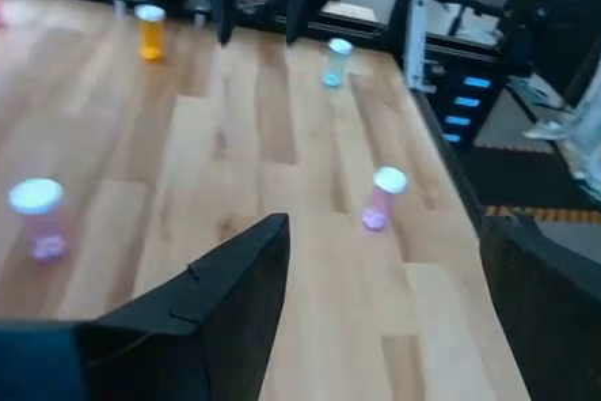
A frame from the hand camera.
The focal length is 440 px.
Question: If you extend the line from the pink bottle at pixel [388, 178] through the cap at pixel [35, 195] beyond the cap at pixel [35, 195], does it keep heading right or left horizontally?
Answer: left

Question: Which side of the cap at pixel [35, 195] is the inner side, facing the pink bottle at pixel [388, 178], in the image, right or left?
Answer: right

